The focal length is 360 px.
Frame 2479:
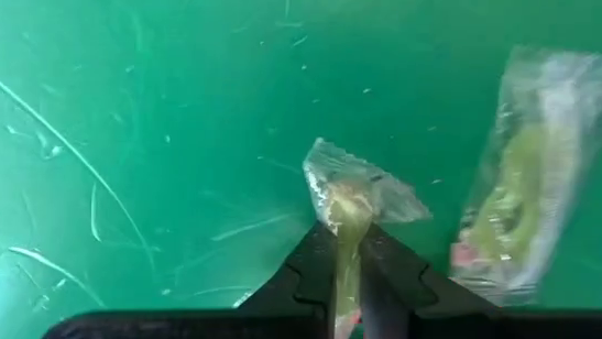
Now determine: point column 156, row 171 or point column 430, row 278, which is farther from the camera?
point column 156, row 171
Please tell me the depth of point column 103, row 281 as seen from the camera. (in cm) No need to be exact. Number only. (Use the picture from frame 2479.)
12
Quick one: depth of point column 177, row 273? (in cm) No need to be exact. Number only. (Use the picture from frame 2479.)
12
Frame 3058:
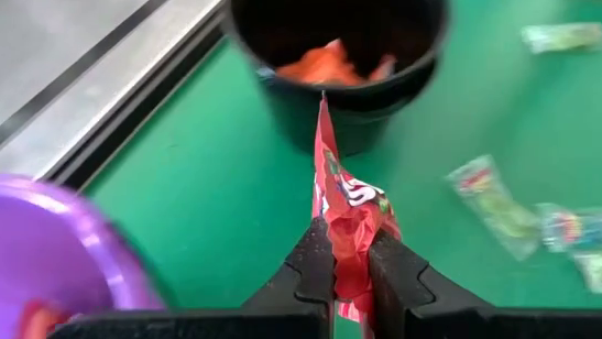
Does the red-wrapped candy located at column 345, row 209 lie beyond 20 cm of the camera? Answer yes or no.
no
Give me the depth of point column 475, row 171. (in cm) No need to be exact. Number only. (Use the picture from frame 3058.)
29
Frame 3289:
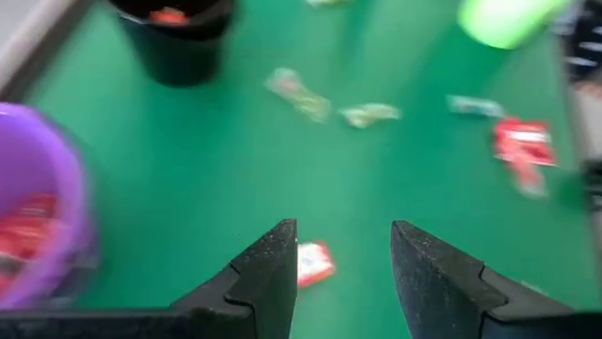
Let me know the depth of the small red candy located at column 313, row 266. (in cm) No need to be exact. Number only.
36
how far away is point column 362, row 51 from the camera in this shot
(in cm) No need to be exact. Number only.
53
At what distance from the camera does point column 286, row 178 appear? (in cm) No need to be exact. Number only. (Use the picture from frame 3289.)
42
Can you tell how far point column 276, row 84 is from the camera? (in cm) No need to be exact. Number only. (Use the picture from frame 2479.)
10
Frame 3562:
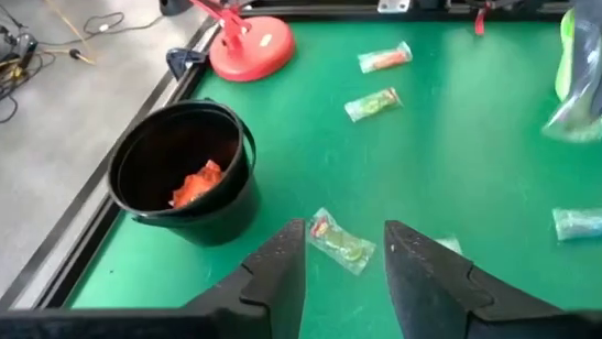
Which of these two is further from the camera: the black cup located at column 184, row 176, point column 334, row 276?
black cup located at column 184, row 176
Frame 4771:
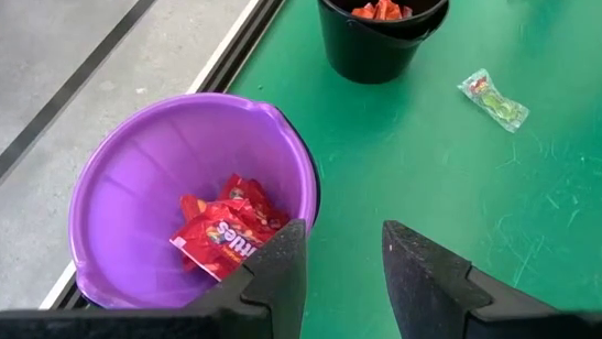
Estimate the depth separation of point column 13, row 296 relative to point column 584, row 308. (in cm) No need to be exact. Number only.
86
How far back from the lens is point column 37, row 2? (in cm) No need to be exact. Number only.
176
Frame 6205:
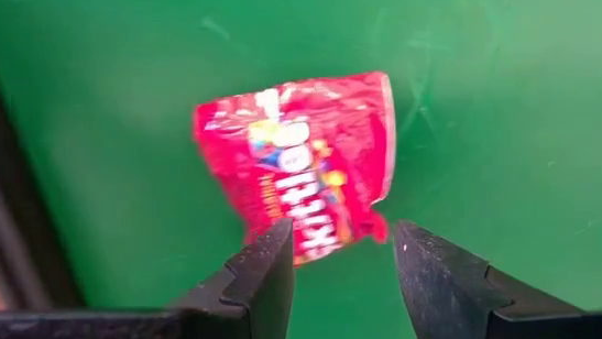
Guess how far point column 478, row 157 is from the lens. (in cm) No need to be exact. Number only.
15
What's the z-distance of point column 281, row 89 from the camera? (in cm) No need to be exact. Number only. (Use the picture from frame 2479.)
10
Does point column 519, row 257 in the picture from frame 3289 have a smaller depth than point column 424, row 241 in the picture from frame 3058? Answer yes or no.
no
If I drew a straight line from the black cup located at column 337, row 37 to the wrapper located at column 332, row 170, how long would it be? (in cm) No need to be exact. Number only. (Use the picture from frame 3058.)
26
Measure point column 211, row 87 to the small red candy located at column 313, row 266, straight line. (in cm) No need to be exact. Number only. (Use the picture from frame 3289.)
26
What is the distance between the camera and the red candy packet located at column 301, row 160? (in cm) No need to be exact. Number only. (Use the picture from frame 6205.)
13
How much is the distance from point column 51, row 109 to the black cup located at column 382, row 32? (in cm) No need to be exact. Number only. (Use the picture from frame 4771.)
161
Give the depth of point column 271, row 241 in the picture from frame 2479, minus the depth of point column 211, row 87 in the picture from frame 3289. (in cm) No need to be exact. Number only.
-34
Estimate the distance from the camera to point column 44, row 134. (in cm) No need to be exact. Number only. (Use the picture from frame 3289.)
26
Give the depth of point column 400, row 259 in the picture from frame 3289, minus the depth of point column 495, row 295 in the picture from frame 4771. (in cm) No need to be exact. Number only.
3
